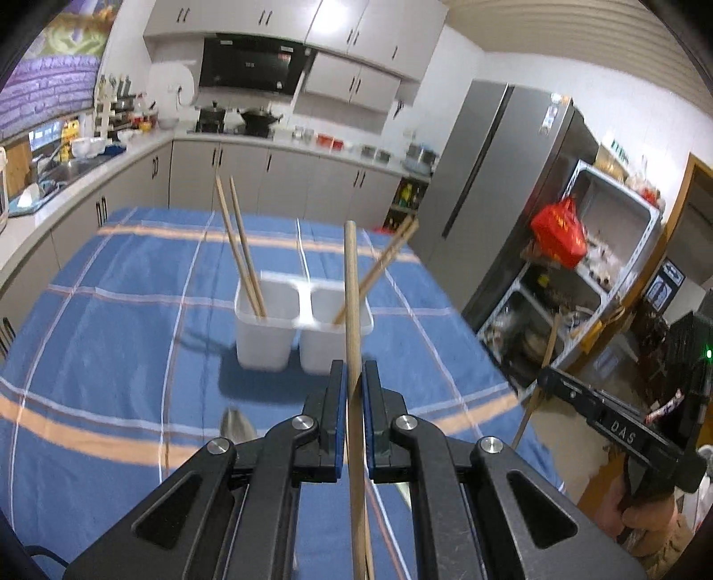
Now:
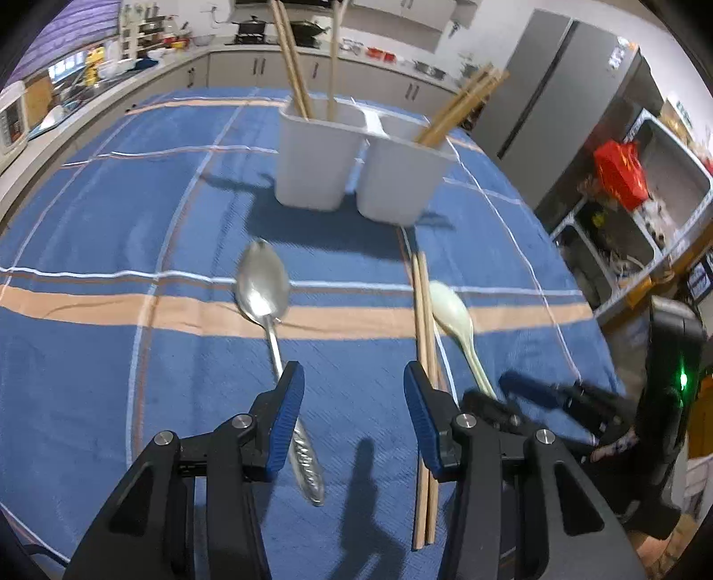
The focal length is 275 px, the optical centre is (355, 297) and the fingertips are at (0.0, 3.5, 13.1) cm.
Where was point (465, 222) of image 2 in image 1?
[391, 352]
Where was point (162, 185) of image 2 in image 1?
[146, 339]
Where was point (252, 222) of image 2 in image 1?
[223, 385]
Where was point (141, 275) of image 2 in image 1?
[149, 425]
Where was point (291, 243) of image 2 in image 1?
[254, 401]
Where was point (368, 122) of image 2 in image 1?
[301, 306]
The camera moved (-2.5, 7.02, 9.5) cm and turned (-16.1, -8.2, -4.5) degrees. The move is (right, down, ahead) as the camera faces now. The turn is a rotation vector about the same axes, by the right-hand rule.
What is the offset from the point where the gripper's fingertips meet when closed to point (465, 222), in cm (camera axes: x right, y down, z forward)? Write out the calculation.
In image 1: (391, 352)
Lens distortion: too large to triangulate
Depth by eye ≈ 31.4 cm
Right of the camera ≈ 13.7 cm
Down from the camera ≈ -9.4 cm
From the fingertips = (right, down, depth) − fingertips = (13.7, -9.4, 31.4) − (0.0, 3.5, 13.1) = (13.7, -12.9, 18.3) cm
Between the fingers? no
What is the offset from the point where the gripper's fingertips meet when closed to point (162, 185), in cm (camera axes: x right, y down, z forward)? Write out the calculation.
In image 1: (146, 339)
Lens distortion: too large to triangulate
Depth by eye ≈ 21.6 cm
Right of the camera ≈ -20.1 cm
Down from the camera ≈ -11.7 cm
From the fingertips = (right, down, depth) − fingertips = (-20.1, -11.7, 21.6) − (0.0, 3.5, 13.1) = (-20.1, -15.2, 8.5) cm
Between the fingers? no
